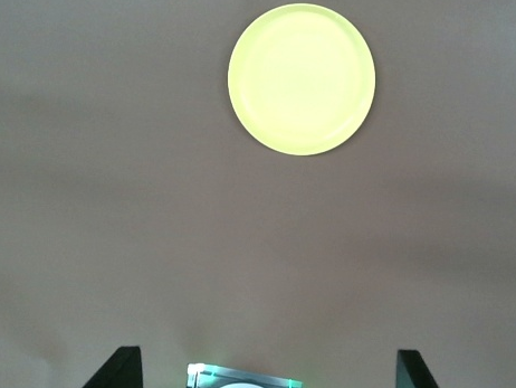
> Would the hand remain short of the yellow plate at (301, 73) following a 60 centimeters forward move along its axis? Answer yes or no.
no
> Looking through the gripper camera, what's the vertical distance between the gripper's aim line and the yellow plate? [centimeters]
17.9 centimeters up
